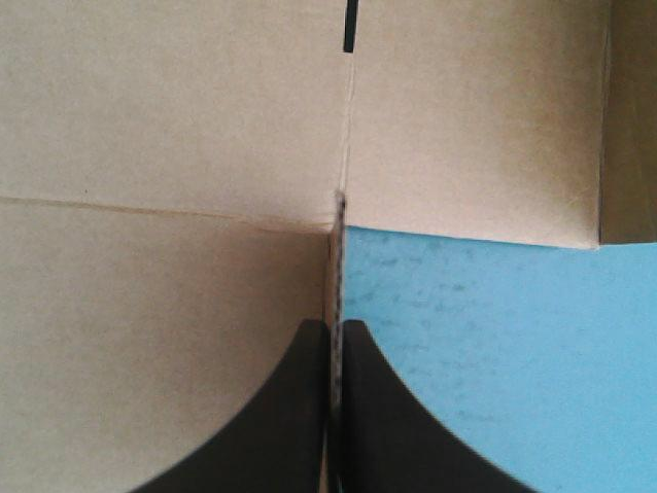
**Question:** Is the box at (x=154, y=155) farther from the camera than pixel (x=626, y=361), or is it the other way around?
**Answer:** Pixel (x=626, y=361)

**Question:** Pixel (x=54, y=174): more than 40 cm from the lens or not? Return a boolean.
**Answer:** False

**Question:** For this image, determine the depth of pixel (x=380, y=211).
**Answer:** 19.3 cm

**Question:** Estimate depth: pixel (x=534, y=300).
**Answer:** 20.7 cm

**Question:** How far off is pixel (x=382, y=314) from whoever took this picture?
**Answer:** 19.5 cm

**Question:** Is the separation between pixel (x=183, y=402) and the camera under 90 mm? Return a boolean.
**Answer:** False

